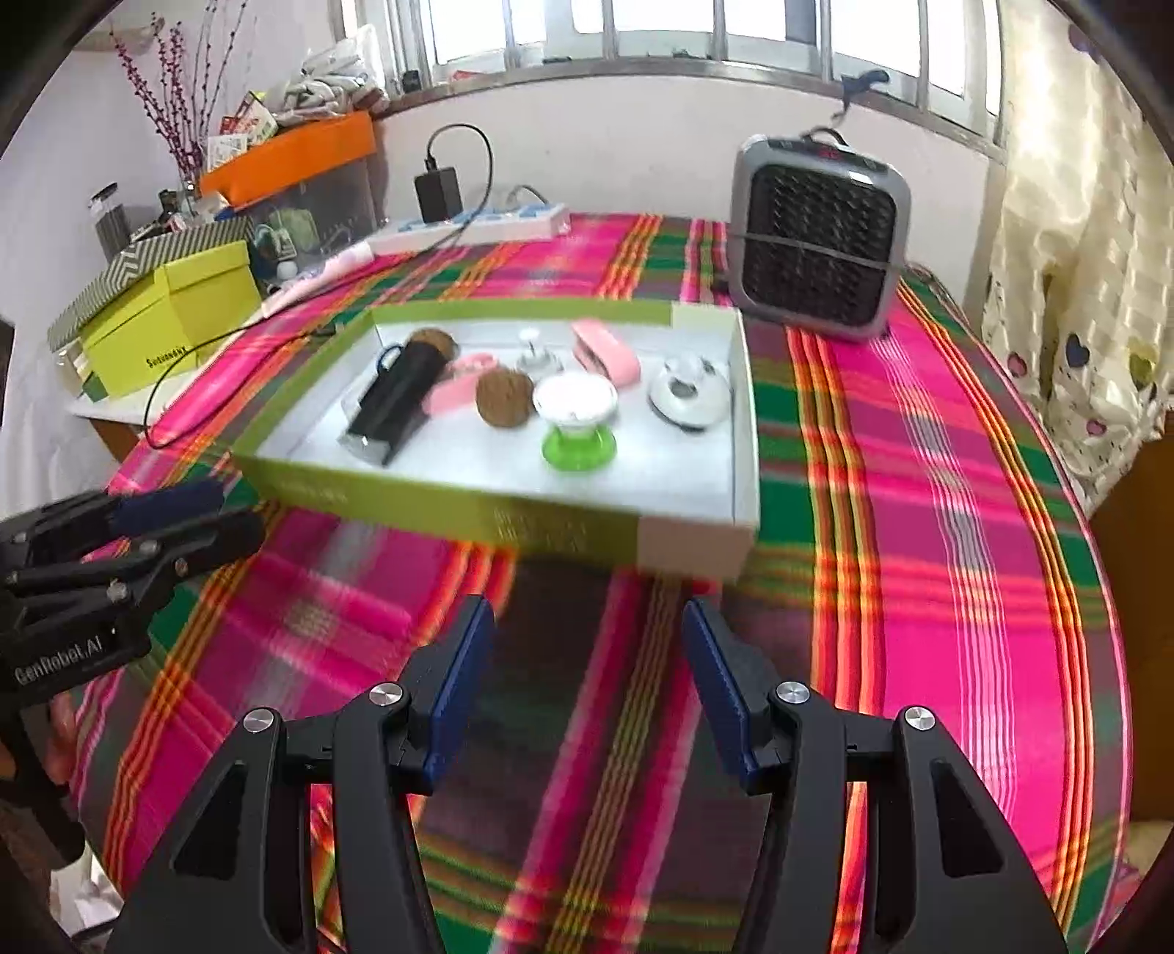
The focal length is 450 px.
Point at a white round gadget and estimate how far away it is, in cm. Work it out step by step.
Pixel: (690, 395)
Edge pixels: (663, 367), (718, 422)
Apparent size = sqrt((718 - 663)^2 + (422 - 367)^2) = 78 px
Real size ≈ 3.9 cm
Depth = focal length * real size / apparent size = 450 * 3.9 / 78 = 22.5 cm
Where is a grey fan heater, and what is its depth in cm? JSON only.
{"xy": [821, 213], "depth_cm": 20.3}
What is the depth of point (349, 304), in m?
0.368
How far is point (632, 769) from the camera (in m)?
0.118
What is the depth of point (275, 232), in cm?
45.5
